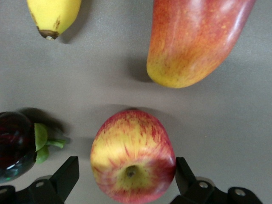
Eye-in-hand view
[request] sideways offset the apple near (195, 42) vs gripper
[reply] The lateral shift required before the jaws line up with the apple near (195, 42) is 48 mm to the right.
